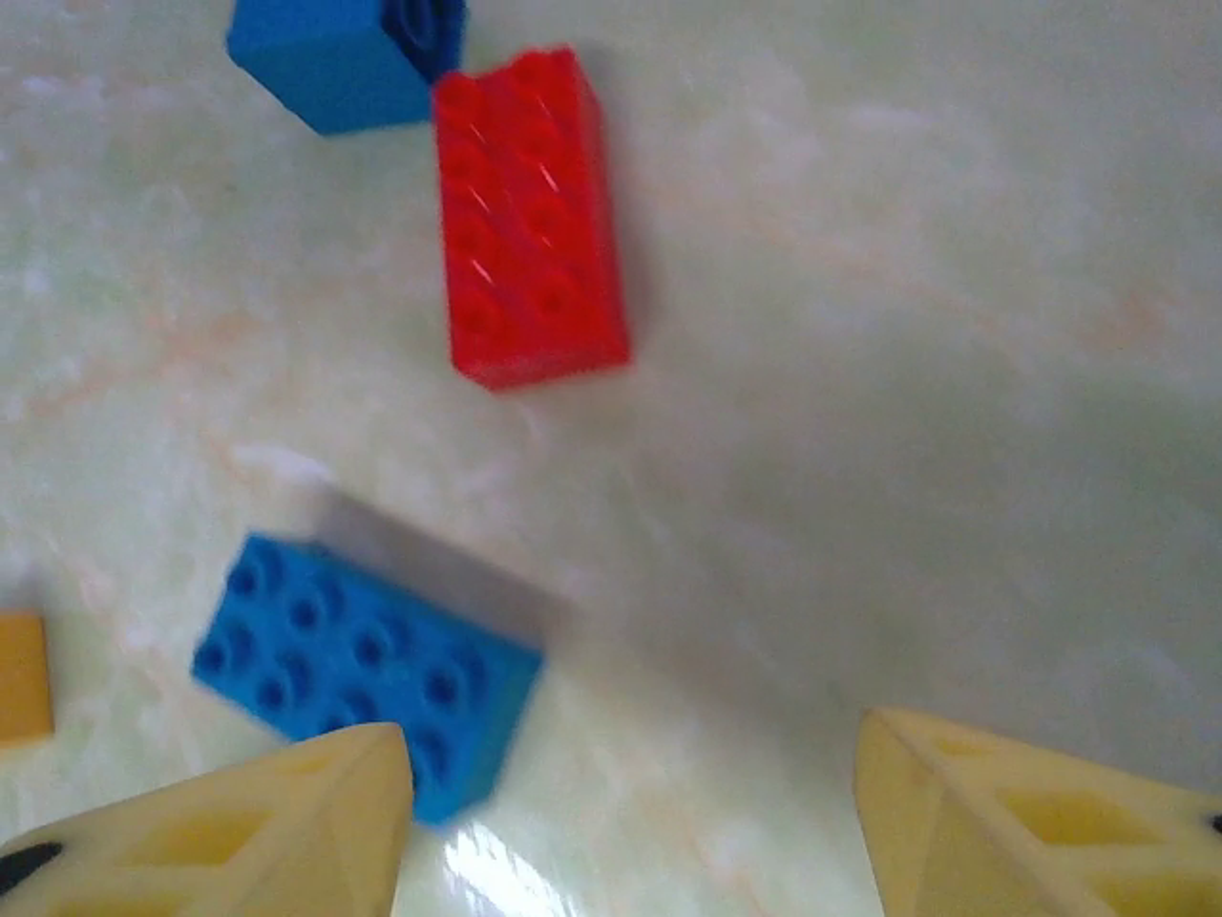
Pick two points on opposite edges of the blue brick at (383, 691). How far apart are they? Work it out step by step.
Real size ≈ 6.5 cm
Opposite edges: (216, 611), (507, 750)
Apparent size = √((507 - 216)² + (750 - 611)²) = 322 px
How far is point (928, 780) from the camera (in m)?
0.072
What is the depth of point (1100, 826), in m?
0.068
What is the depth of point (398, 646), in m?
0.134
